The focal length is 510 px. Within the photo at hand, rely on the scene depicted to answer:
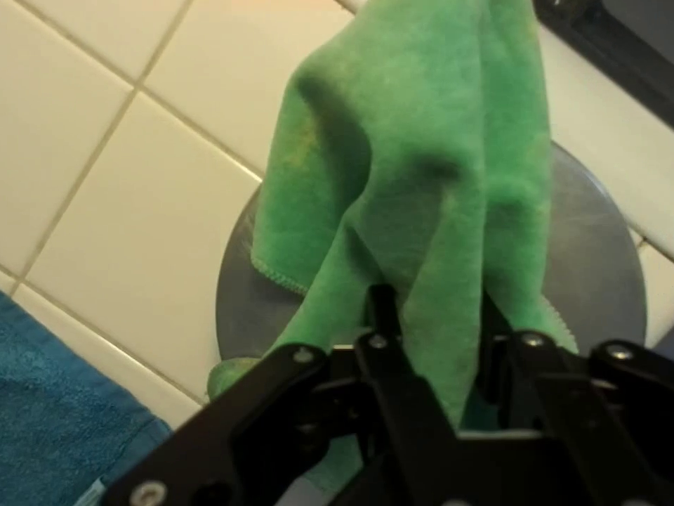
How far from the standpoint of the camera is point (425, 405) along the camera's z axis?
95mm

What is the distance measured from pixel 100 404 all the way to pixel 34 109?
0.479ft

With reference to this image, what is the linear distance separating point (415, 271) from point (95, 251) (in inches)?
6.80

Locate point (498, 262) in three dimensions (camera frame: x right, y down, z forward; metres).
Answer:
(0.047, 0.003, 0.149)

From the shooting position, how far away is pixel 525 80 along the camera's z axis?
5.76 inches

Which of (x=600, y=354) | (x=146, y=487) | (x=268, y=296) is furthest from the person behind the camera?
(x=268, y=296)

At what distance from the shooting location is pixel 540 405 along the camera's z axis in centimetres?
9.8

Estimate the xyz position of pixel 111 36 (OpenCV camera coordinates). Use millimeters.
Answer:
(-102, -98, 234)

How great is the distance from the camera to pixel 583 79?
22.7cm

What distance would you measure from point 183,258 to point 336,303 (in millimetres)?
114

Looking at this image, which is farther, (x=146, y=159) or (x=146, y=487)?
(x=146, y=159)

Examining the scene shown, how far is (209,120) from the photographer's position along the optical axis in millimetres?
237

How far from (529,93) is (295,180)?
0.078 m

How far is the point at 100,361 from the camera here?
0.852ft

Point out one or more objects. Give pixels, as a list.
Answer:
- round grey metal dish (593, 259)

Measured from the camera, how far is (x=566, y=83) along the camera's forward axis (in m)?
0.228

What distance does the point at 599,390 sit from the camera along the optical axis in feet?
0.355

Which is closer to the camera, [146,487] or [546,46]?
[146,487]
